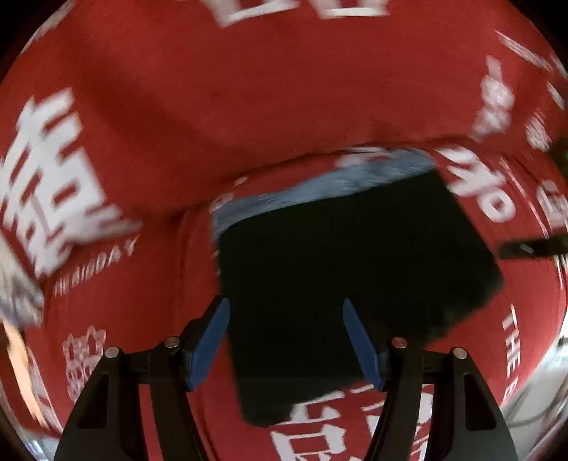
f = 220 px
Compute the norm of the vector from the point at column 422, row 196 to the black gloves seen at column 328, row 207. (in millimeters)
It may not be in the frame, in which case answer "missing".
missing
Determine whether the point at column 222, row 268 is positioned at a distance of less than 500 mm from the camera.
Yes
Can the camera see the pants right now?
Yes
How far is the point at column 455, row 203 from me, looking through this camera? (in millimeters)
It's roughly 249 mm from the lens.
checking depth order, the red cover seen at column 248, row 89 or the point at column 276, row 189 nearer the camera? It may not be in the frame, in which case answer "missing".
The red cover seen at column 248, row 89 is the nearer one.
